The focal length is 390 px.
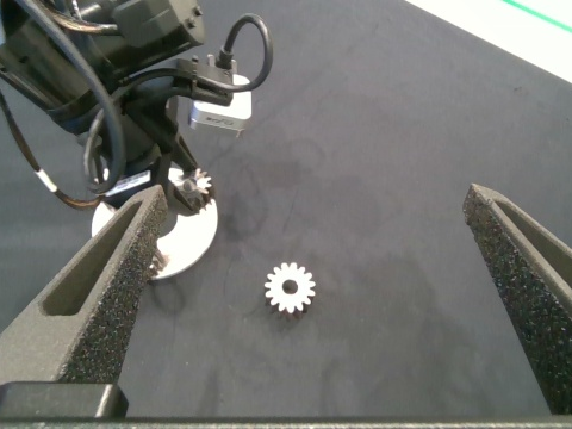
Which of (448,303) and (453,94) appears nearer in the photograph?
(448,303)

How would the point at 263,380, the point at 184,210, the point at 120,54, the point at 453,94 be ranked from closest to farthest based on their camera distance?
1. the point at 120,54
2. the point at 263,380
3. the point at 184,210
4. the point at 453,94

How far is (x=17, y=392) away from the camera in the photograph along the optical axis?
0.199 ft

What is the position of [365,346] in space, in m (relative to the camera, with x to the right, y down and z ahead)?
(0.078, 0.131, 0.384)

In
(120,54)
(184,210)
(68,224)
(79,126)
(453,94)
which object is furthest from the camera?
(453,94)

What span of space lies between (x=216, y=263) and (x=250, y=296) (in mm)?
52

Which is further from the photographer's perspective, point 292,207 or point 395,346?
point 292,207

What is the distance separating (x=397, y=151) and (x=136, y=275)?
445mm

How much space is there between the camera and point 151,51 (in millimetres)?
242

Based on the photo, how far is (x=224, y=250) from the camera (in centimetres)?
42.3

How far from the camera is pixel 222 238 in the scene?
16.86 inches

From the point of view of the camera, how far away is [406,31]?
60.4 cm

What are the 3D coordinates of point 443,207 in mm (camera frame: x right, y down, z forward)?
(187, -8, 461)

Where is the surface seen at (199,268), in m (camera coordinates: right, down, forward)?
(-0.092, 0.058, 0.412)

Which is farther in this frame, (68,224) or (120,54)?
(68,224)

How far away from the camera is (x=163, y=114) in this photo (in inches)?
11.25

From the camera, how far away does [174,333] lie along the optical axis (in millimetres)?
381

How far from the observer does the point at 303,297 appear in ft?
1.269

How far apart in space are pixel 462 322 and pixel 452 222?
0.378 ft

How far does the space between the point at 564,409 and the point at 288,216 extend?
0.372 metres

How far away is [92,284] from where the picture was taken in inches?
3.50

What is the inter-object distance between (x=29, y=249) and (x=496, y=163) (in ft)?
1.844

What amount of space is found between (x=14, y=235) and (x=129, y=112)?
259 millimetres
